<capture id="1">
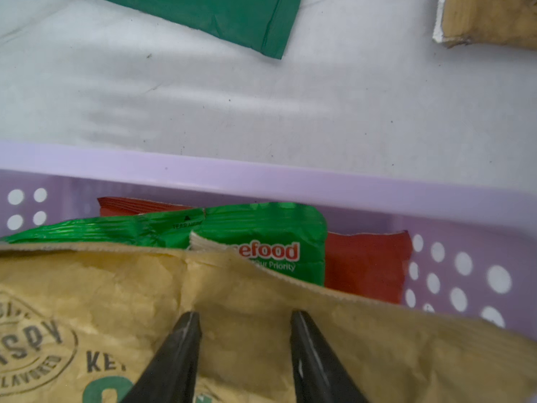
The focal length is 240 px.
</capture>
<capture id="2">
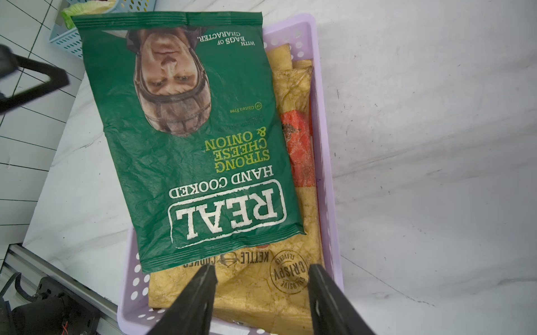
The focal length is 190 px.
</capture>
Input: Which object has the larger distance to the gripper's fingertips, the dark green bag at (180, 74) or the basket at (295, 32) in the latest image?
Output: basket
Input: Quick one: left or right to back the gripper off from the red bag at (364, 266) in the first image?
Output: left
